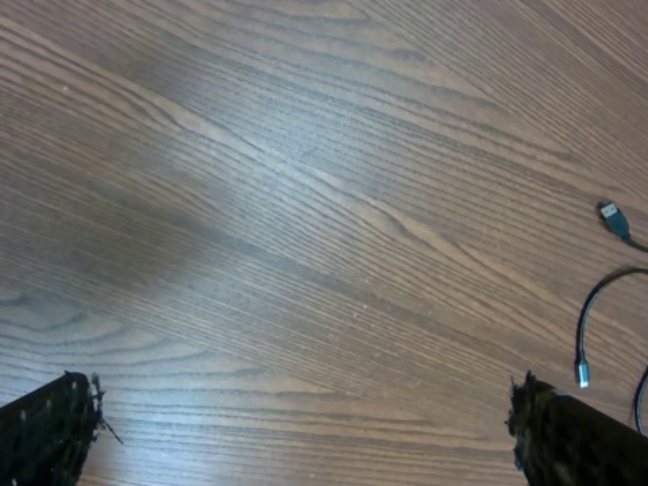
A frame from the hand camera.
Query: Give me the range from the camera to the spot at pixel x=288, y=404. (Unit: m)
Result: 0.371
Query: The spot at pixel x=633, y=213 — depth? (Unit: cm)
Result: 45.3
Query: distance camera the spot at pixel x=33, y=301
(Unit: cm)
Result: 29.5
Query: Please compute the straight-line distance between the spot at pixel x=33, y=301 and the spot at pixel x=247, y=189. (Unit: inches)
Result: 6.6
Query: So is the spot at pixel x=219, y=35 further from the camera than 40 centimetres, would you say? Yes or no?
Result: no
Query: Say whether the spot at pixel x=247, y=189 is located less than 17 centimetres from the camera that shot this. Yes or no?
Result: no
